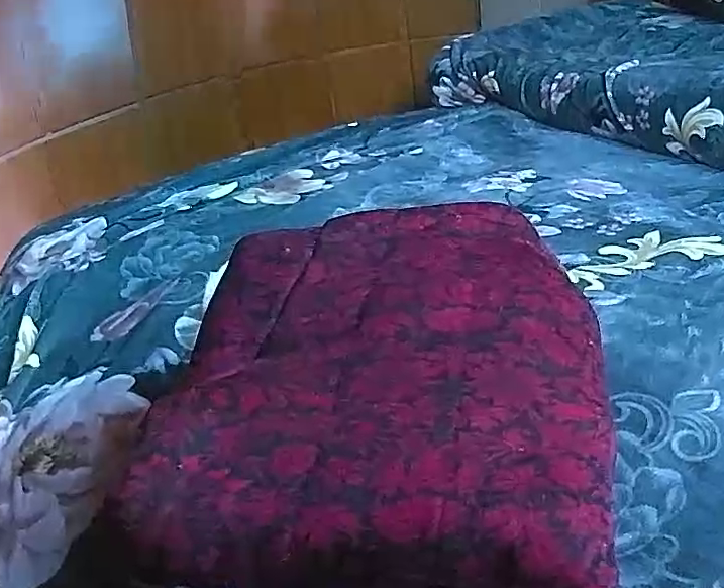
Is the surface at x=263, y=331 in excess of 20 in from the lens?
no
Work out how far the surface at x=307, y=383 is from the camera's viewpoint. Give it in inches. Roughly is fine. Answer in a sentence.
The z-distance from the camera to the surface at x=307, y=383 is 11 in.
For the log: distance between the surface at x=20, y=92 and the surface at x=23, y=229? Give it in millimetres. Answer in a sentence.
The surface at x=20, y=92 and the surface at x=23, y=229 are 479 mm apart.
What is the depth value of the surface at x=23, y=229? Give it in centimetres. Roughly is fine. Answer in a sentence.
From where the picture was taken, the surface at x=23, y=229 is about 198 cm away.
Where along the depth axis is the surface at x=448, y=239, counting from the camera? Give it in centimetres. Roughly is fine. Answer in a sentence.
From the viewpoint of this photo, the surface at x=448, y=239 is 36 cm away.
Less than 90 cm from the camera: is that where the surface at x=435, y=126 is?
no
